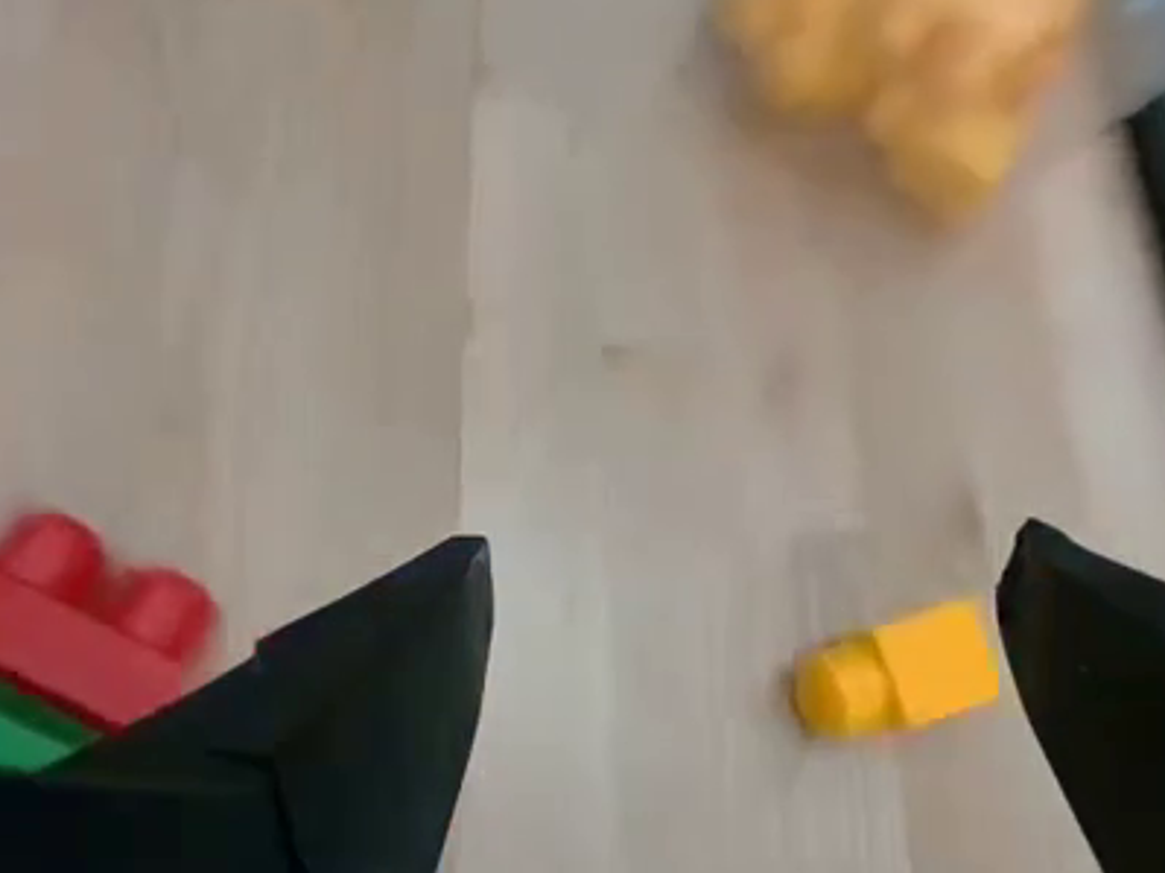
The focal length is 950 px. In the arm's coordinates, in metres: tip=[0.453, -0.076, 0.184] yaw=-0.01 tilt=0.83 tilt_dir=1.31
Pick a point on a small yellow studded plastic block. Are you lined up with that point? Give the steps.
Small yellow studded plastic block: pixel (912, 670)
Where the gripper would land if lowered vertically: (521, 733)
Gap right in the image: about 0.111 m
Gap up in the image: about 0.018 m
Image right, in the arm's axes = (cos(yaw), sin(yaw)) = (cos(-0.01), sin(-0.01)) = (1.000, -0.010)
Image up, in the arm's axes = (-sin(yaw), cos(yaw)) = (0.010, 1.000)
Move = gap right * image right + gap up * image up = 0.111 * (1.000, -0.010) + 0.018 * (0.010, 1.000) = (0.111, 0.017) m
Target = tip + move = (0.453, -0.076) + (0.111, 0.017) = (0.564, -0.059) m
Length of the move = sqrt(0.111^2 + 0.017^2) = 0.112 m
Lined up (within 0.02 m)? 0.112 >= 0.02, so no
